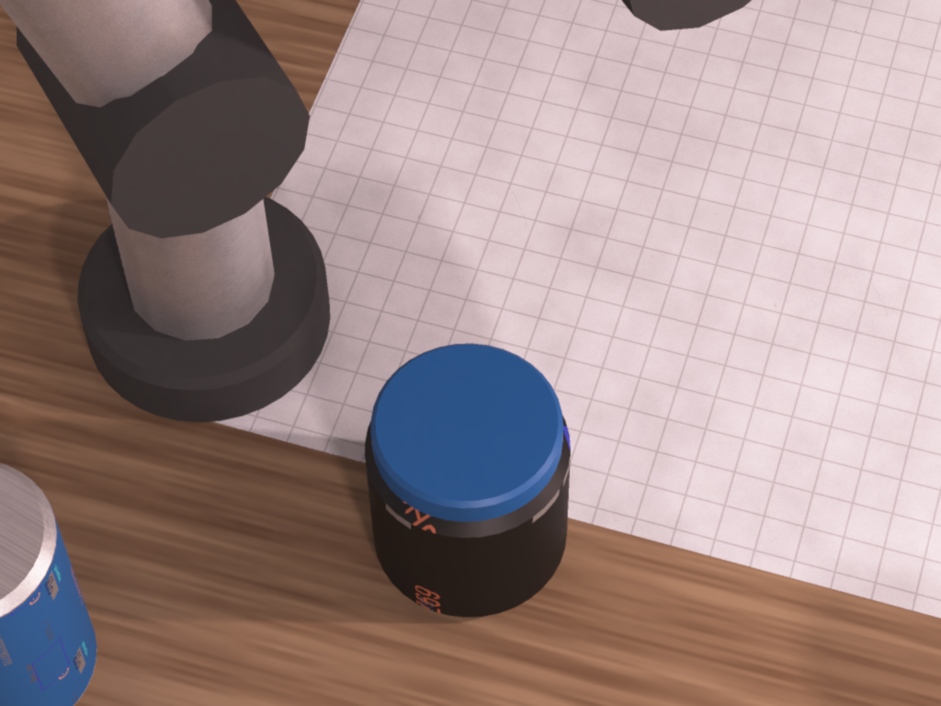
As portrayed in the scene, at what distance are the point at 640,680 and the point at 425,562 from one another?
0.106 metres

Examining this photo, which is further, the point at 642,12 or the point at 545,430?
the point at 545,430

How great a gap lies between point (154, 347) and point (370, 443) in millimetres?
133

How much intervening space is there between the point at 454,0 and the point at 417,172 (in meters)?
0.111

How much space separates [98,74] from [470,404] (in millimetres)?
198

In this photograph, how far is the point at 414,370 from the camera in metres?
0.918

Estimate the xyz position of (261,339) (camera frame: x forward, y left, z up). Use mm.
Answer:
(1001, 92, 6)

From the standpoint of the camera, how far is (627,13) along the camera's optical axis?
1.147 meters

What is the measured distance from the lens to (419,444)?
899 millimetres

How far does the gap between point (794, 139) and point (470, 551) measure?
1.016 ft

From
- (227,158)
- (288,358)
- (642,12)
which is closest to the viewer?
(642,12)

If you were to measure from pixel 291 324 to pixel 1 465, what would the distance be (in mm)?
169

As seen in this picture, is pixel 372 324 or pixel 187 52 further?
pixel 372 324

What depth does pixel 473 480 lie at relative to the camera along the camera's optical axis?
889 mm

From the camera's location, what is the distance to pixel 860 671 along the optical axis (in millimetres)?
948

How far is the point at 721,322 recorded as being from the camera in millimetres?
1044

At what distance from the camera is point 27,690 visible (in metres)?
0.903

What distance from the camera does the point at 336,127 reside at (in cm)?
111.0

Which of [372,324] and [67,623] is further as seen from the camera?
[372,324]

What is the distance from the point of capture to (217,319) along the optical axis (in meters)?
0.990

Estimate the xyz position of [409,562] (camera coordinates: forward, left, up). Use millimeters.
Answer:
(932, 25, -86)

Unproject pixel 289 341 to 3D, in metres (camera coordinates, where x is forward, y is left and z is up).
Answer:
(1.001, 0.080, 0.005)

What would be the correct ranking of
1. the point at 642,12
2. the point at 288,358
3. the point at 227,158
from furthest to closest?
the point at 288,358
the point at 227,158
the point at 642,12
